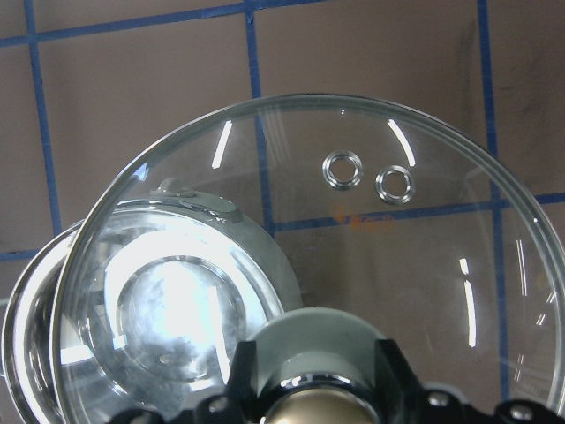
1. Quick one: depth of point x=433, y=241? Reply in plain English.
Roughly 44.0 cm from the viewpoint.
2. I'm wondering how far point x=70, y=67 is from point x=123, y=86. Reply in plain English.
Best guess: 6.3 cm.
3. What's the z-distance of point x=467, y=154 from the camera? Reply in plain English.
18.9 cm from the camera.
4. Looking at this photo, what's the depth of point x=454, y=405? Reply in plain English.
It's about 10.8 cm away.
5. How much distance separates the camera from point x=70, y=67? Reply in plain English.
Roughly 44.9 cm from the viewpoint.
